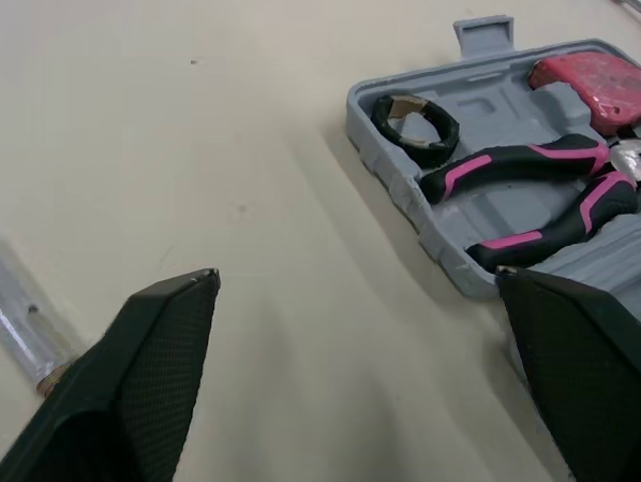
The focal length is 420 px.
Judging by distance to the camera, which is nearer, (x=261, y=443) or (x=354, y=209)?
(x=261, y=443)

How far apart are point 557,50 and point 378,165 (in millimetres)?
160

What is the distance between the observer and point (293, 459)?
0.127 m

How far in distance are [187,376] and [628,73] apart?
0.292 m

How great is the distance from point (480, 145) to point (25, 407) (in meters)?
0.208

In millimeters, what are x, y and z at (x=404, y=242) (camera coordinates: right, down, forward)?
(36, 1, 180)

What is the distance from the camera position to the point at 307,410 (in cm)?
13.6

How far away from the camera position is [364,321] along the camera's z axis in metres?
0.156

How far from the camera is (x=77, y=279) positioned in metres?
0.150

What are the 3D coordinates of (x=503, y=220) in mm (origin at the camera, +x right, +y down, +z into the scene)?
(82, -9, 186)

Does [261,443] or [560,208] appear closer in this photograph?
[261,443]

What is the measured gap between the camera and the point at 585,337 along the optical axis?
0.068m

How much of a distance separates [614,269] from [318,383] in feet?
0.422

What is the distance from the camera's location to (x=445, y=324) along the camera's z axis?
0.525 ft

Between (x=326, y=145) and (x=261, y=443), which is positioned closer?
(x=261, y=443)

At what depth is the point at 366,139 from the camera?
7.48 inches

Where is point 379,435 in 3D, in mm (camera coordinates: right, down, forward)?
(19, 63, 134)

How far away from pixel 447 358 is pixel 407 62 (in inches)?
7.43

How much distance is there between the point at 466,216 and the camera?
0.185 metres

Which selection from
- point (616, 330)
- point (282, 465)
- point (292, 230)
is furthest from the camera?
point (292, 230)

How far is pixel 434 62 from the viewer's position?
10.45 inches

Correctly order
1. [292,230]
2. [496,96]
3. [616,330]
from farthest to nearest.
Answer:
[496,96] > [292,230] > [616,330]

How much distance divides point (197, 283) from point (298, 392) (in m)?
0.067
